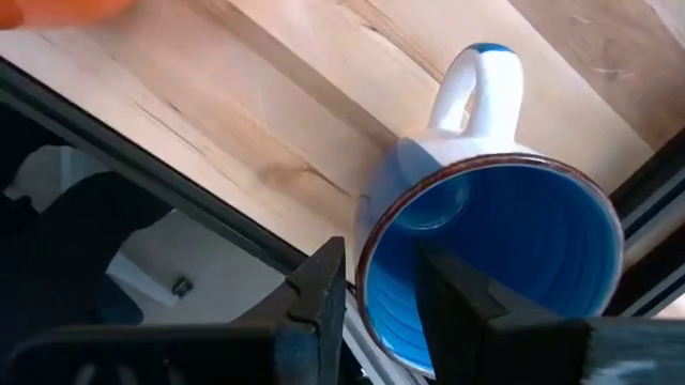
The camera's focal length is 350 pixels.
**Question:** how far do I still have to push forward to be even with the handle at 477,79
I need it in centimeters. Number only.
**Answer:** 2.9

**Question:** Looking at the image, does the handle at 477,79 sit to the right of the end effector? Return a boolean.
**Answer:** true

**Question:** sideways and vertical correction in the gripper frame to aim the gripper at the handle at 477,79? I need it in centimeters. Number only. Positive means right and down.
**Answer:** [3.3, -5.1]

